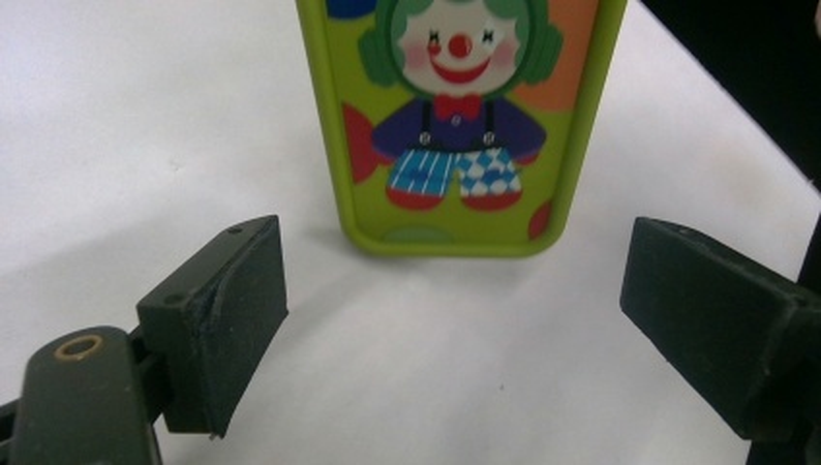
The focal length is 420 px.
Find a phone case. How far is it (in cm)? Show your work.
Pixel: (459, 82)
Opposite edges: (324, 127), (591, 127)
Size in the image = 591 - 324 = 267 px
Actual size ≈ 7.2 cm
Distance from the camera = focal length · actual size / size in the image = 420 · 7.2 / 267 = 11.3 cm
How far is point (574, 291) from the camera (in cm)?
19.5
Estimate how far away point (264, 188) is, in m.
0.154
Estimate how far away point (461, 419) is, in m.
0.148
